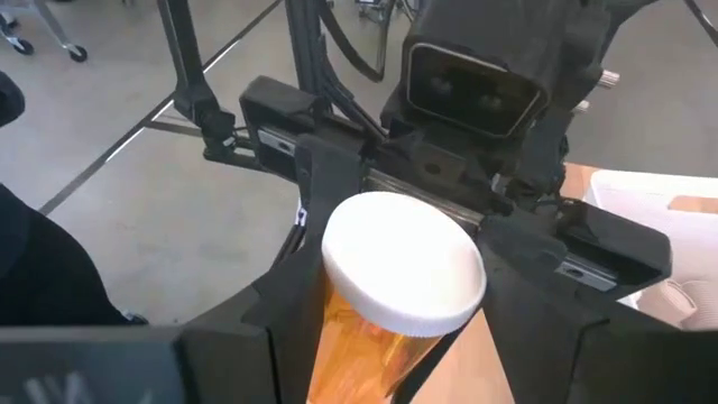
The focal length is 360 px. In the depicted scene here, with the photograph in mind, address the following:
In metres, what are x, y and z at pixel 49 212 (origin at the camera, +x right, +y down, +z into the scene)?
(-1.531, 0.066, 1.788)

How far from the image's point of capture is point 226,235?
1.66 meters

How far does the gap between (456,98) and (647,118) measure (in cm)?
247.2

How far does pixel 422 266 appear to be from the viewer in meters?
0.09

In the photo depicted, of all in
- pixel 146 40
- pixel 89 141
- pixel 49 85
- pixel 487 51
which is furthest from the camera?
pixel 146 40

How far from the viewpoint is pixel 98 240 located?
1665 mm

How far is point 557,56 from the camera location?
0.384 feet

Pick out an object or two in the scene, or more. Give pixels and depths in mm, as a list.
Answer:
- white cap (336, 269): 88 mm

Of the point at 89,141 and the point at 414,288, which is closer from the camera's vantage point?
the point at 414,288

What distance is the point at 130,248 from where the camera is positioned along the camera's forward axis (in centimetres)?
163.1

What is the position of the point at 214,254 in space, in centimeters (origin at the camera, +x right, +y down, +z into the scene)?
(-62.8, 24.0, 159.6)

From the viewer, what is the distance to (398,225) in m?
0.10

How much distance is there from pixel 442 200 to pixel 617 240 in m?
0.07

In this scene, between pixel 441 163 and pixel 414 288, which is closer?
pixel 414 288

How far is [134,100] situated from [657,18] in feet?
12.71

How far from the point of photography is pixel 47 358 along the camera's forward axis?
3.3 cm

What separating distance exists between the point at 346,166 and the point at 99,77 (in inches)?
125.14

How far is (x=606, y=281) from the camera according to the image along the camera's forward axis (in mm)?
146
